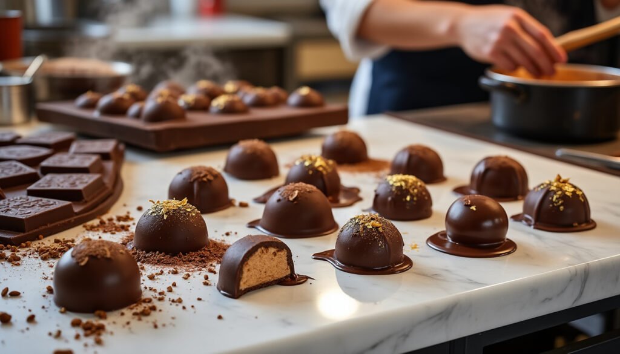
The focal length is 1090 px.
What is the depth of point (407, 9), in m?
0.778
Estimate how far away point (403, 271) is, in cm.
47.3
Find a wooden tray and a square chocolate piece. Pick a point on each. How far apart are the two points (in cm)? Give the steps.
Wooden tray: pixel (192, 126), depth: about 64.8 cm
Square chocolate piece: pixel (68, 186), depth: about 54.0 cm
Gap across the image: about 6.1 cm
Depth gap = 64.8 - 54.0 = 10.8 cm
Straight-line distance = sqrt(gap across the image^2 + depth gap^2) = sqrt(6.1^2 + 10.8^2) = 12.4 cm
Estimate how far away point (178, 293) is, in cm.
45.1
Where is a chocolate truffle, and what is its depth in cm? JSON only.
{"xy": [368, 247], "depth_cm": 46.9}
